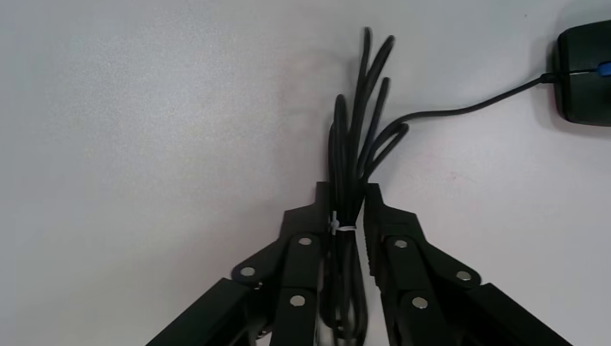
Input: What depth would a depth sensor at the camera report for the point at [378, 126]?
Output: 180 millimetres.
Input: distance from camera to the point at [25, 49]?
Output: 170 millimetres.
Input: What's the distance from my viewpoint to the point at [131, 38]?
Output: 174 millimetres.
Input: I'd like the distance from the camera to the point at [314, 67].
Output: 181 millimetres.
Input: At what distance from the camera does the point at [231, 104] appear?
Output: 177 millimetres.
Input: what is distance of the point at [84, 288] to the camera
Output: 169 millimetres.
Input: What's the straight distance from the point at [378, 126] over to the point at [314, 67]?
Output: 42 millimetres.
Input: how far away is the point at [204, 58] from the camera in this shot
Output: 176 millimetres.
